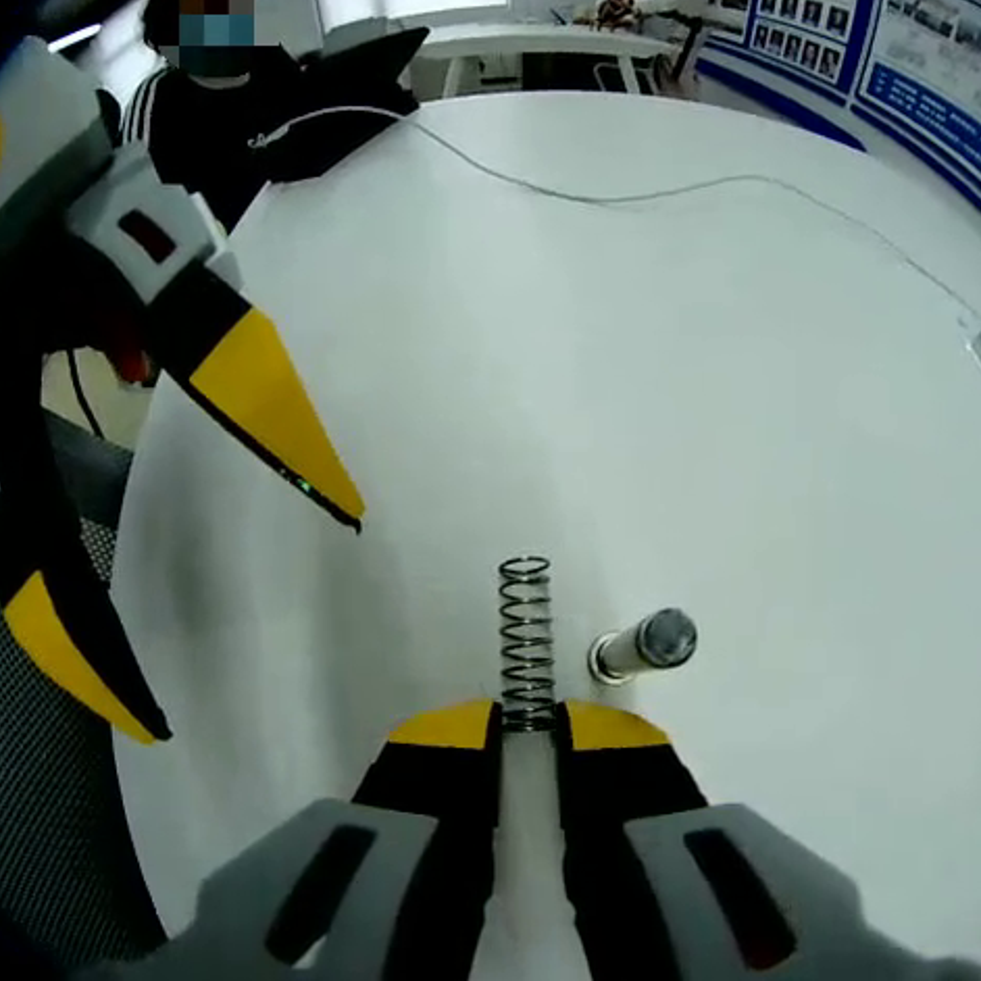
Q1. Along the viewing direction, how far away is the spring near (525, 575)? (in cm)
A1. Approx. 13.6 cm

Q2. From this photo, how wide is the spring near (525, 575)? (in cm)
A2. Approx. 1.6 cm

